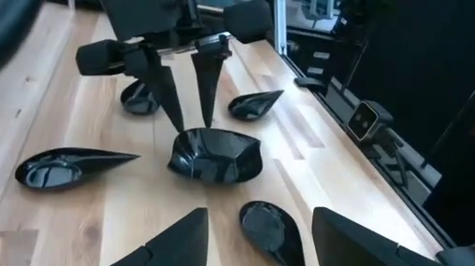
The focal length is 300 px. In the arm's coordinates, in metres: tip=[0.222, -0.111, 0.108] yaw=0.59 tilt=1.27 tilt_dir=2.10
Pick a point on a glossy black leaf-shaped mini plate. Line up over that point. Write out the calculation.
Glossy black leaf-shaped mini plate: at (217, 157)
Going straight down, the gripper lands: below the picture
Offset right in the picture ≈ -0.012 m
Offset up in the picture ≈ 0.161 m
Picture right, in the arm's axes = (cos(yaw), sin(yaw)) = (cos(0.59), sin(0.59)) = (0.831, 0.556)
Picture up, in the arm's axes = (-sin(yaw), cos(yaw)) = (-0.556, 0.831)
Move = offset right × picture right + offset up × picture up = -0.012 × (0.831, 0.556) + 0.161 × (-0.556, 0.831) = (-0.099, 0.127) m
Target = tip + move = (0.222, -0.111) + (-0.099, 0.127) = (0.123, 0.016) m
Distance to move = √((-0.099)² + 0.127²) = 0.161 m
Already lined up (within 0.02 m)? 0.161 ≥ 0.02, so no
